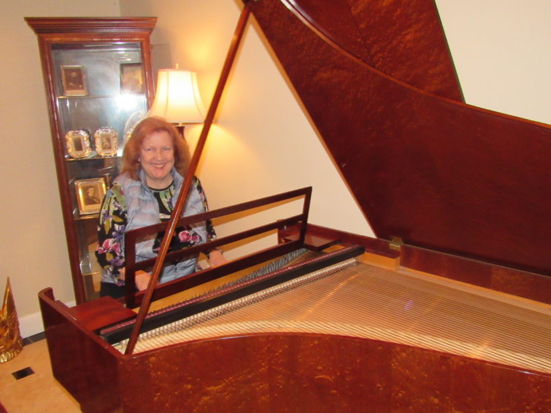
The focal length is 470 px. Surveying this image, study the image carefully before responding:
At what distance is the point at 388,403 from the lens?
1185 millimetres

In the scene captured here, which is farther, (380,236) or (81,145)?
(81,145)

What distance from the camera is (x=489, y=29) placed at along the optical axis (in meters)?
1.57

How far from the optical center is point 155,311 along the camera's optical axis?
4.48 feet

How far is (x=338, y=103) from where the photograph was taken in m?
1.28

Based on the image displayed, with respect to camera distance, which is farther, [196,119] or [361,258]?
[196,119]

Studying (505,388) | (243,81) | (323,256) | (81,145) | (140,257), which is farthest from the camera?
(81,145)

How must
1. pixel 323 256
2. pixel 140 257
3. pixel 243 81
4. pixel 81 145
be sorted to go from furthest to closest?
1. pixel 81 145
2. pixel 243 81
3. pixel 140 257
4. pixel 323 256

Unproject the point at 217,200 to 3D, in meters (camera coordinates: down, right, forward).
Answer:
(-0.03, -0.35, 2.82)

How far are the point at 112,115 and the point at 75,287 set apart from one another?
3.71 ft

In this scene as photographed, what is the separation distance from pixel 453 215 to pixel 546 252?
0.26m

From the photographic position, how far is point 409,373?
1146mm

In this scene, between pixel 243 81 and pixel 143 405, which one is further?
pixel 243 81

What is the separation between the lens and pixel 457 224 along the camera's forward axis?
1.41m

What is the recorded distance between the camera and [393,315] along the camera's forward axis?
1344 mm

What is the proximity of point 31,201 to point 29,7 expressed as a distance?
3.84 ft

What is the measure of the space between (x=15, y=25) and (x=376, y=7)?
2.54m

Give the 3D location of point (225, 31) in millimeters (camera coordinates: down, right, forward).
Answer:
(-925, -266, 2507)

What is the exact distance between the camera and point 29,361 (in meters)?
2.83

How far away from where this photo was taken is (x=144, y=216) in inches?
83.6

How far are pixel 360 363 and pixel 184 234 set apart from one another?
1129 millimetres

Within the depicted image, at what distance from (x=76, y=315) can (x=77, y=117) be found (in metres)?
2.01

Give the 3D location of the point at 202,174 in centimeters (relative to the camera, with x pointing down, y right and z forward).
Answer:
(-20, -44, 287)
